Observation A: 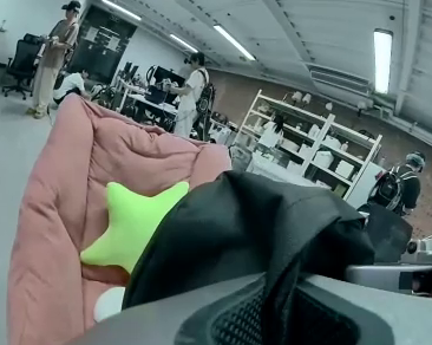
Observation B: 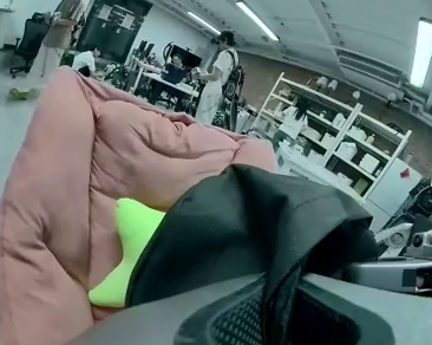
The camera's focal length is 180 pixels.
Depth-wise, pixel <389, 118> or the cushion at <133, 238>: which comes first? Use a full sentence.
In the comparison between pixel <389, 118> and the cushion at <133, 238>, the closer to the camera is the cushion at <133, 238>.
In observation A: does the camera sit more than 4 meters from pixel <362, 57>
no
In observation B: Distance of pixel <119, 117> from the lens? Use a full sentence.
The estimated depth of pixel <119, 117> from the camera is 0.40 meters.
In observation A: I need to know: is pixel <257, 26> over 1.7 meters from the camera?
yes
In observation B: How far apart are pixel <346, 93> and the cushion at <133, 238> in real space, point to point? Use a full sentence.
The distance of pixel <346, 93> from the cushion at <133, 238> is about 4.04 meters.
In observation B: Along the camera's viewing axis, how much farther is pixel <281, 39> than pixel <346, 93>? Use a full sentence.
The difference in camera distance, pixel <281, 39> minus pixel <346, 93>, is 0.89 meters.
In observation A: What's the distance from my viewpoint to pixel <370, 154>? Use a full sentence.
Relative to the camera, pixel <370, 154> sits at a depth of 2.27 meters.
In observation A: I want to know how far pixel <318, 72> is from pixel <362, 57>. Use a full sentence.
A string stretched from pixel <318, 72> to pixel <362, 57> would measure 1.09 meters.
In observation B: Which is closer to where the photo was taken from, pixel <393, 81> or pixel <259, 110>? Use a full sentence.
Between pixel <259, 110> and pixel <393, 81>, the nearer to the camera turns out to be pixel <393, 81>.
